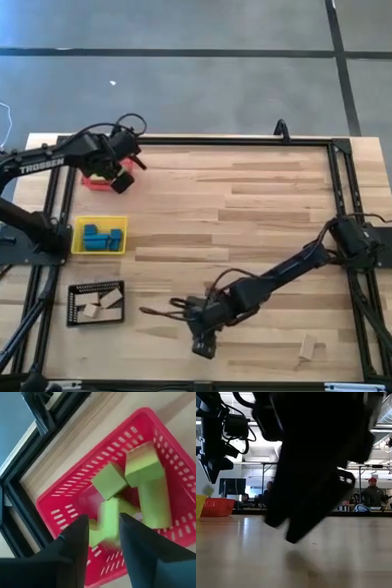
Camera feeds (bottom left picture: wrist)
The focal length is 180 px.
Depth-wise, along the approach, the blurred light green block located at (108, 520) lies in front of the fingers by 63 millimeters.
